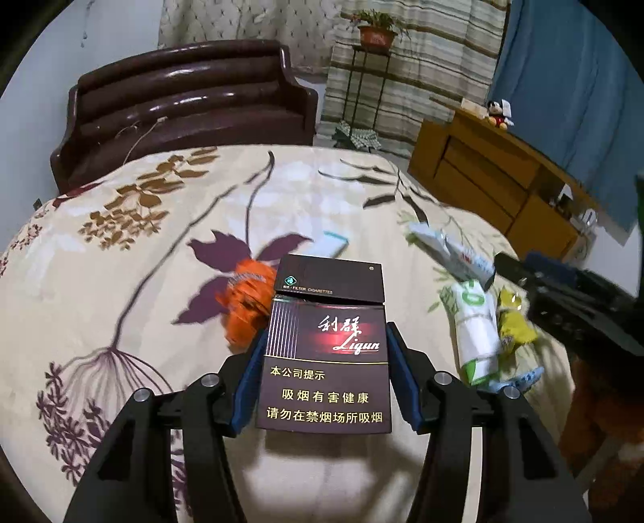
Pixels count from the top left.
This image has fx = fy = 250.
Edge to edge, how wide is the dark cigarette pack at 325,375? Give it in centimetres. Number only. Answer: 5.2
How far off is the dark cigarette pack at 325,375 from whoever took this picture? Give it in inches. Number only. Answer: 3.7
